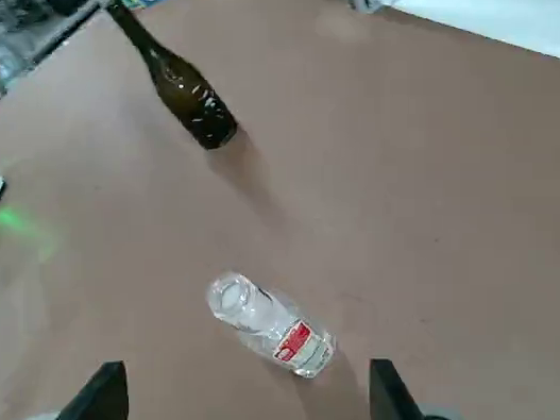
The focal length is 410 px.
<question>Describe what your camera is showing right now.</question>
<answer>A dark glass bottle and a clear glass container with a red and white label are on a plain brown surface, with black gripper fingertips at the bottom edge and a green glow at the left.</answer>
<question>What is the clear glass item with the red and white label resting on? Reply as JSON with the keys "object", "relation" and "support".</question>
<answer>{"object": "clear glass item with a red and white label", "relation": "on", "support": "brown surface"}</answer>
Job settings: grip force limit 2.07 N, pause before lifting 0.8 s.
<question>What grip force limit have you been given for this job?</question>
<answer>2.07 N</answer>
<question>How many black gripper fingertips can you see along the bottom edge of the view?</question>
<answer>Two</answer>
<question>How far into the scene is the spot at (273, 326), counting from the camera in centimeters?</question>
<answer>37.7 cm, roughly.</answer>
